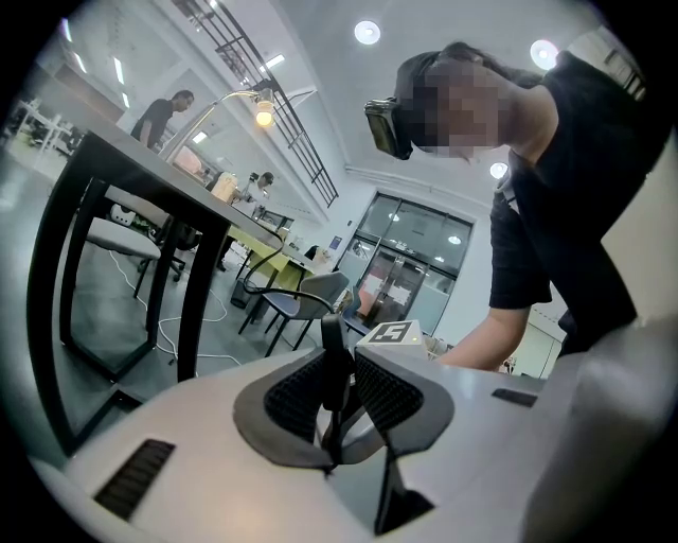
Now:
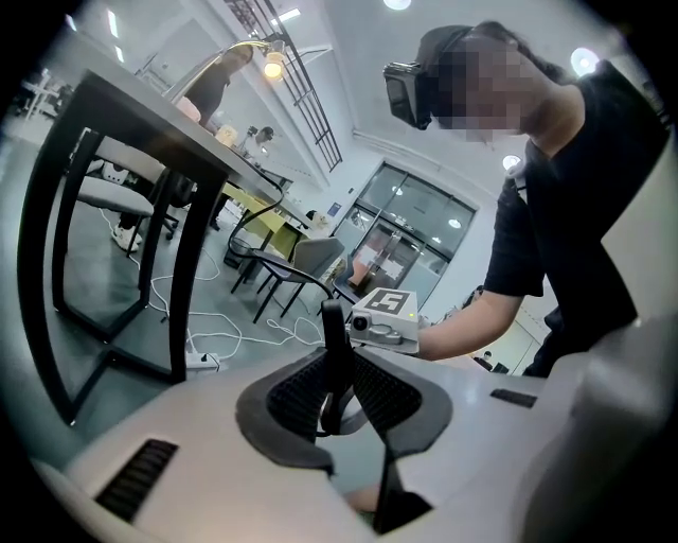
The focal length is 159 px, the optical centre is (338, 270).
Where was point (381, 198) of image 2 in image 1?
[380, 227]
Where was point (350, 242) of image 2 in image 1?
[354, 273]
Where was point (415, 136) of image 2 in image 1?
[403, 163]
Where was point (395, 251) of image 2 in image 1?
[400, 277]
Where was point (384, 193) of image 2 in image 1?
[381, 221]
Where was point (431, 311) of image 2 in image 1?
[445, 332]
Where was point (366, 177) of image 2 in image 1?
[362, 208]
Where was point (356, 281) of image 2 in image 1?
[364, 311]
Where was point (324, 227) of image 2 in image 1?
[327, 261]
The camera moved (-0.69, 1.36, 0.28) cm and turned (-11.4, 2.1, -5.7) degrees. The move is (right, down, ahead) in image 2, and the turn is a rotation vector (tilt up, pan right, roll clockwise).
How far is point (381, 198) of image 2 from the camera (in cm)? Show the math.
Same point in image 1: (380, 227)
Lens distortion: small
Corrected for the turn = (380, 227) rotated by (11.4, -2.1, 5.7) degrees = (383, 196)
Shift in x = 383 - 381 = 2 px, too small to triangulate
Depth ≈ 467.2 cm
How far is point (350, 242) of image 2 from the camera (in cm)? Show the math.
Same point in image 1: (354, 273)
Lens distortion: small
Corrected for the turn = (354, 273) rotated by (11.4, -2.1, 5.7) degrees = (350, 242)
Shift in x = 350 - 350 = 0 px, too small to triangulate
Depth ≈ 473.8 cm
